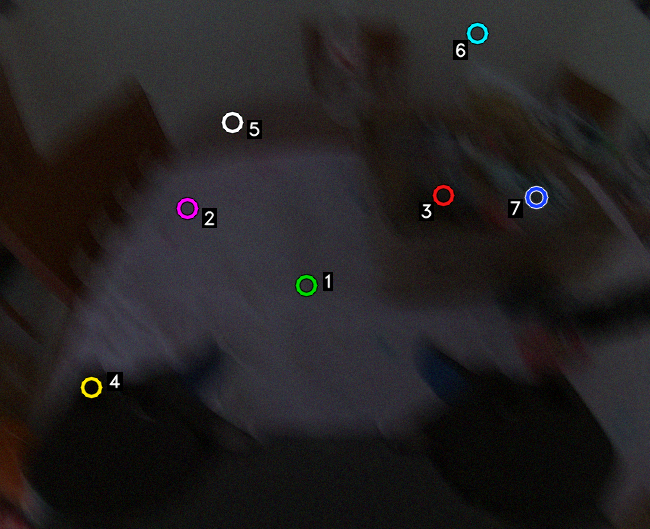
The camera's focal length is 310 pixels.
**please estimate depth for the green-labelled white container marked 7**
9.9 inches from the camera.

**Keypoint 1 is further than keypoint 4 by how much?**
I'd say 7.5 inches.

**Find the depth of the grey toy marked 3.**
Roughly 10.6 inches.

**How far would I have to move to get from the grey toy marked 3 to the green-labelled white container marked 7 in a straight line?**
Close to 4.2 inches.

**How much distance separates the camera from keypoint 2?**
Close to 13.5 inches.

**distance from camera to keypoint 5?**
Depth: 21.3 inches.

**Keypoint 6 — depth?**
Roughly 37.3 inches.

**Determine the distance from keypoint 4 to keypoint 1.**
Estimated: 7.9 inches.

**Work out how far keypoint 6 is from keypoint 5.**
~48.3 inches

